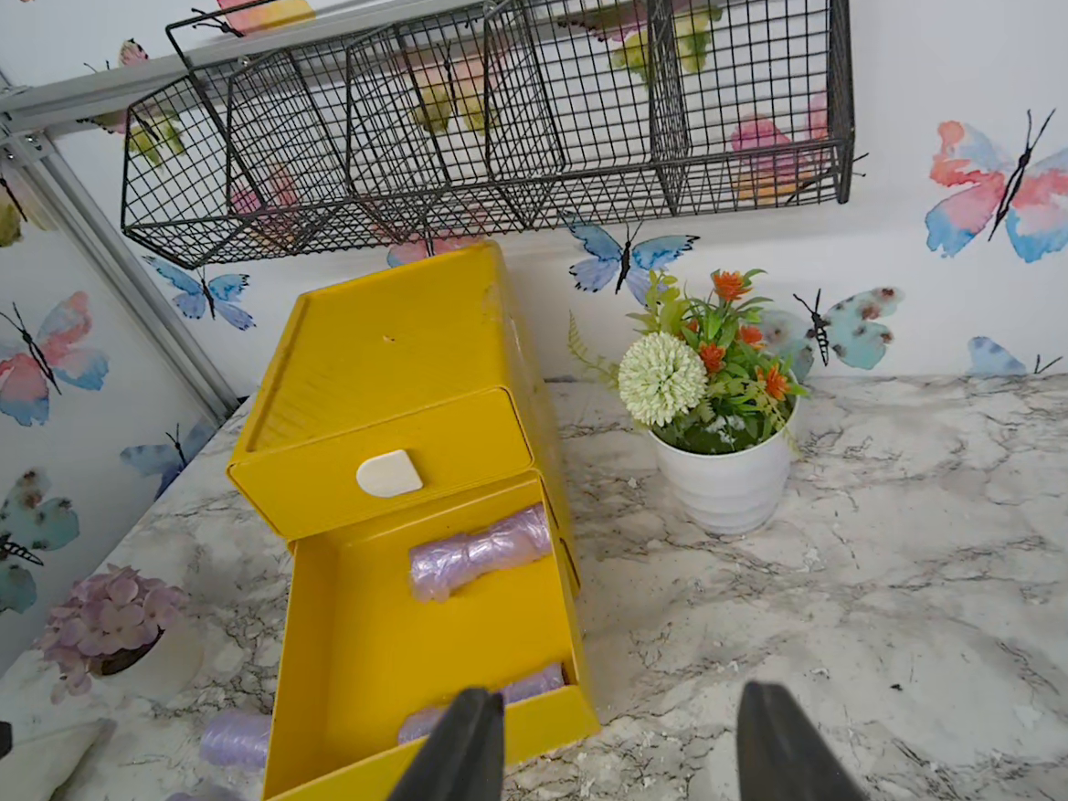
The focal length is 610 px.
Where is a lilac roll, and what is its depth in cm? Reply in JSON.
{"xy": [449, 561], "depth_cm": 43.7}
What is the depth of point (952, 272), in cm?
55.3
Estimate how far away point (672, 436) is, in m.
0.51
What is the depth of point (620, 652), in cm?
48.6
